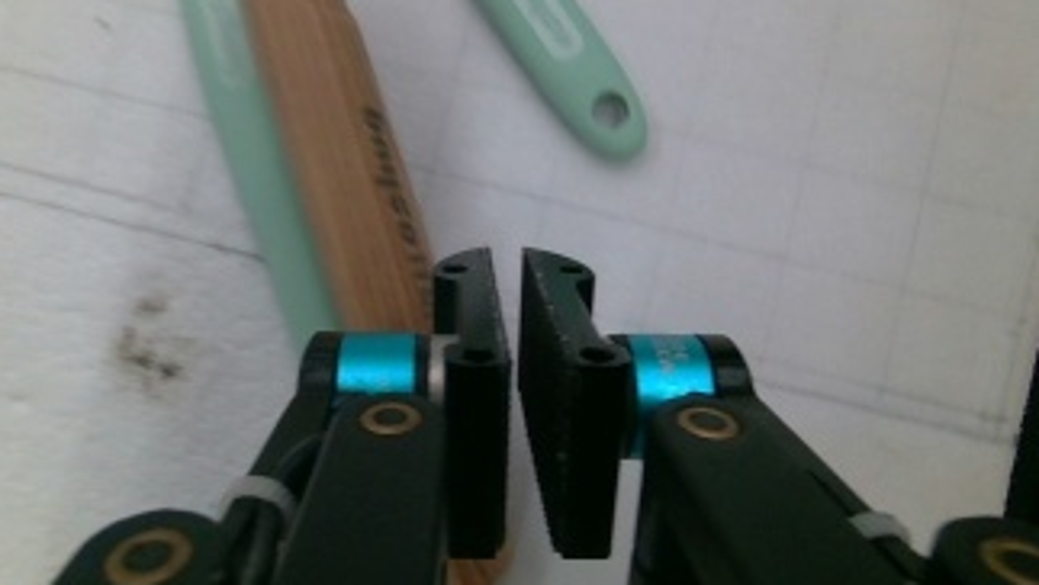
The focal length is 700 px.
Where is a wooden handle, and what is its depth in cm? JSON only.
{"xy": [303, 27], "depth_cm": 12.0}
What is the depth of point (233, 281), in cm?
14.2
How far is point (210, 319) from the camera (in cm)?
14.2
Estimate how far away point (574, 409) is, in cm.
7.6
